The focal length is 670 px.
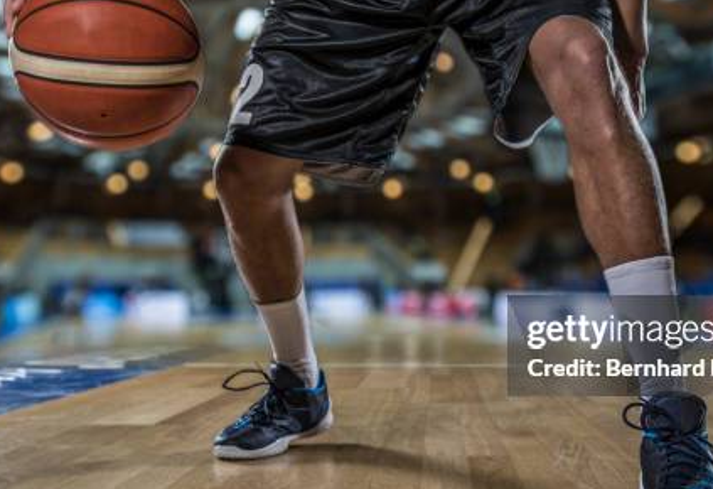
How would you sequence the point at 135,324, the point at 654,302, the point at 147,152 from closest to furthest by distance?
the point at 654,302
the point at 135,324
the point at 147,152

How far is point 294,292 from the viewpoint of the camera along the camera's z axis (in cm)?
158

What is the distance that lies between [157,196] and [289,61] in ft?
80.9

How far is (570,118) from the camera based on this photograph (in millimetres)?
1071

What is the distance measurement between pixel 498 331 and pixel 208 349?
5258 mm

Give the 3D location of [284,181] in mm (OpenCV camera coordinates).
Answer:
(-155, -138, 1469)

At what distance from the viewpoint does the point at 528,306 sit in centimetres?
712

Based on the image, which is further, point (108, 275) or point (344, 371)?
point (108, 275)

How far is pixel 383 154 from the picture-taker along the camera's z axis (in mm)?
1373

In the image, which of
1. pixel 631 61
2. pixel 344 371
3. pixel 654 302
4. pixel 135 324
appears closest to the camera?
pixel 654 302

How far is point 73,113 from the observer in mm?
1507

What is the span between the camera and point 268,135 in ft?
4.46

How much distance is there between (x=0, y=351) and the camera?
16.9ft

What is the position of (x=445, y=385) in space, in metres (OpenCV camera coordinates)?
(0.33, 0.52, 2.45)

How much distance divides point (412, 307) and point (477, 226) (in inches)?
270

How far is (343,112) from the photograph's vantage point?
134 centimetres

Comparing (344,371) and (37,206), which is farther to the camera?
(37,206)

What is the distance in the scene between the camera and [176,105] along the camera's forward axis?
1.59 meters

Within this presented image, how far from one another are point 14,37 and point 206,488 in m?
1.03

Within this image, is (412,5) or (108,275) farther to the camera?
(108,275)

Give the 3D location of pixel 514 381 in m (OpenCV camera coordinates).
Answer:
(0.61, 0.53, 2.53)

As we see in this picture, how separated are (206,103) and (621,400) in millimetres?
17686

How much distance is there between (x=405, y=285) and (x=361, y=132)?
24521 mm
